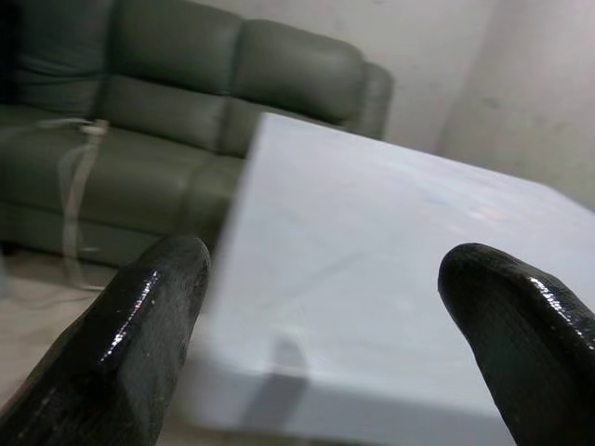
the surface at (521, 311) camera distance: 7.1 centimeters
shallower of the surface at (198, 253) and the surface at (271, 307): The surface at (198, 253)
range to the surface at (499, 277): 7.8 centimeters
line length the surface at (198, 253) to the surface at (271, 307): 15.2 centimeters
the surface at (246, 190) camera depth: 40.9 centimeters
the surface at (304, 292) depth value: 26.3 centimeters
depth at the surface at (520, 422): 7.2 centimeters
